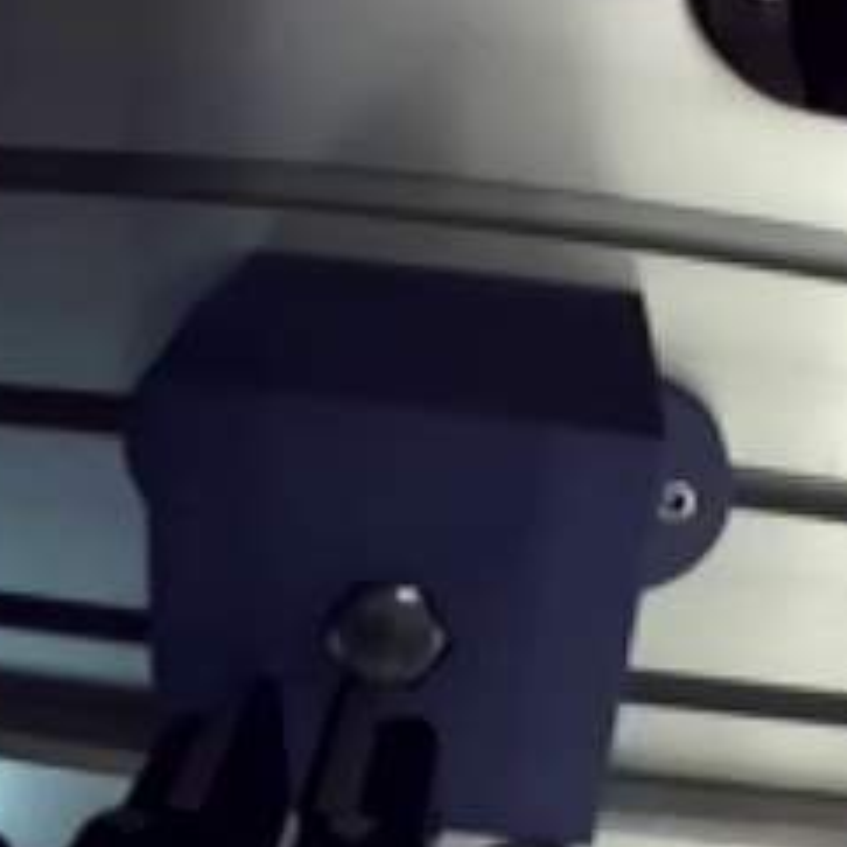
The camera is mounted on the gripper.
camera range to the bolt seen at (386, 642): 20 centimetres.
